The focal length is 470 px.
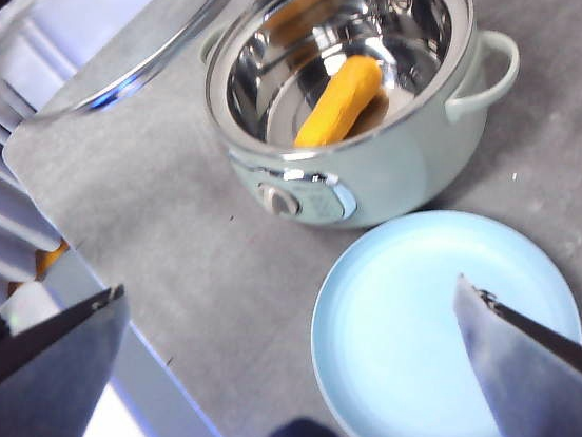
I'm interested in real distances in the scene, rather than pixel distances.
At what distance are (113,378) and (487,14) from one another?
22.19 inches

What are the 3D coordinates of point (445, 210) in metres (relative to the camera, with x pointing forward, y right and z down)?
(0.434, 0.141, -0.007)

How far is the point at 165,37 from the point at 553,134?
0.592 meters

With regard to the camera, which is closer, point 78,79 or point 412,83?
point 412,83

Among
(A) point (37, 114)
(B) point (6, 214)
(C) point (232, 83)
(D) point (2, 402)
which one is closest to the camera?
(D) point (2, 402)

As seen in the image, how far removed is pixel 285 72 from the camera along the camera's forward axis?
0.497m

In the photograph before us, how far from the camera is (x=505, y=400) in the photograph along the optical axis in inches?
4.31

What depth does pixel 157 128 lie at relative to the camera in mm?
656

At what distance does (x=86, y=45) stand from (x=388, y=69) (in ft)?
4.093

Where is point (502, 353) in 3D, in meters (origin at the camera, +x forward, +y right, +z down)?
(0.110, 0.049, 0.031)

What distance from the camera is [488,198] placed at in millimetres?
424

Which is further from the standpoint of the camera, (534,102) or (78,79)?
(78,79)

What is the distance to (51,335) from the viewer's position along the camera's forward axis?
9.8 centimetres

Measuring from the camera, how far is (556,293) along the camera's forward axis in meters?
0.351

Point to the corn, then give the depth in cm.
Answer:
(341, 101), 43.2 cm

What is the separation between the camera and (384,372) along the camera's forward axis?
38.1 centimetres

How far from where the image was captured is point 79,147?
2.302 ft

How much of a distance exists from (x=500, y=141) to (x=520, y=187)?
0.174 ft
